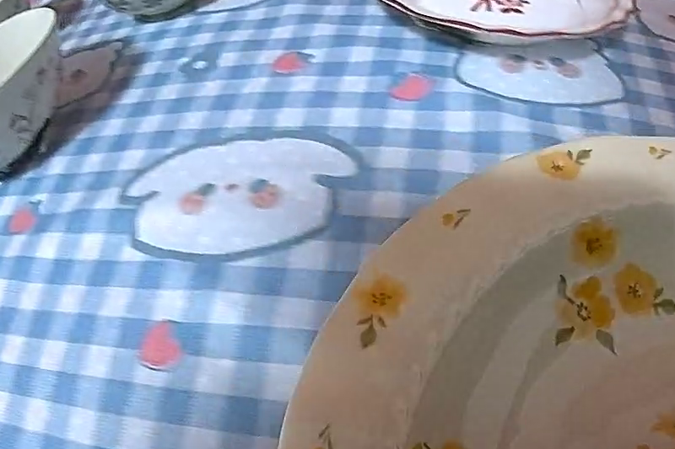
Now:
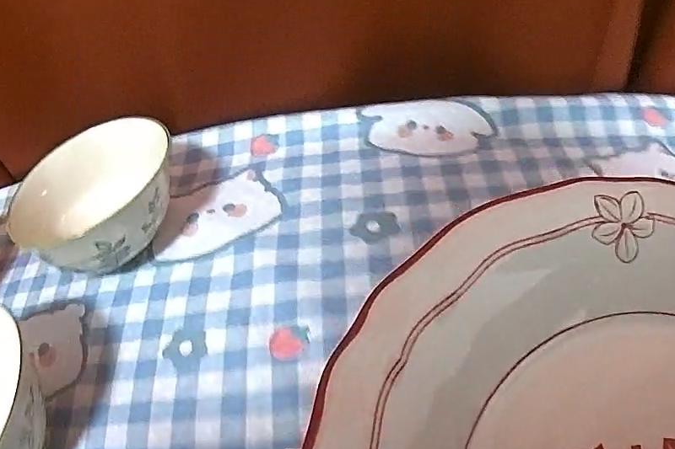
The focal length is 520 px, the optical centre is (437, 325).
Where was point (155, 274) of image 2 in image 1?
[193, 19]
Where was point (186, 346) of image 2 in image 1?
[202, 65]
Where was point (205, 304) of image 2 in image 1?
[231, 36]
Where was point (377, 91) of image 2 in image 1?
out of view
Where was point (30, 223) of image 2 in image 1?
out of view
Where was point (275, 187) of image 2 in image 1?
out of view
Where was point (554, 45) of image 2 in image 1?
out of view
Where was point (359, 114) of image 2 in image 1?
out of view
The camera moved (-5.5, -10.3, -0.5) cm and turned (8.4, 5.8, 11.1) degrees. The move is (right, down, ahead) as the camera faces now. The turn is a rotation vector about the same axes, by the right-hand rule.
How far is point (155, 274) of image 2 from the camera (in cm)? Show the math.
In image 1: (193, 19)
Lens distortion: too large to triangulate
Estimated depth: about 31.0 cm
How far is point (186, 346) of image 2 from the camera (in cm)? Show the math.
In image 1: (202, 65)
Lens distortion: too large to triangulate
Estimated depth: about 28.0 cm
